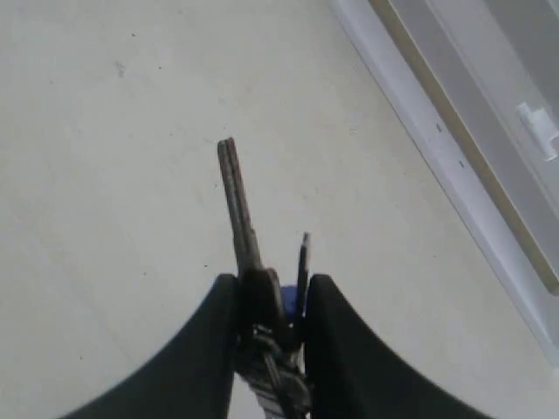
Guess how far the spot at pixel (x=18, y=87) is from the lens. 0.230 m
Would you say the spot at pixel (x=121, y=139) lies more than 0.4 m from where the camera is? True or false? false
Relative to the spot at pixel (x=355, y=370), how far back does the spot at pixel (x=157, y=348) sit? 0.158 m
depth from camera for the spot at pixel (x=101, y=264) 0.229 m
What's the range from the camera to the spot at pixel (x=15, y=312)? 0.214 m
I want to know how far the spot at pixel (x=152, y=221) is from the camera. 0.240 m
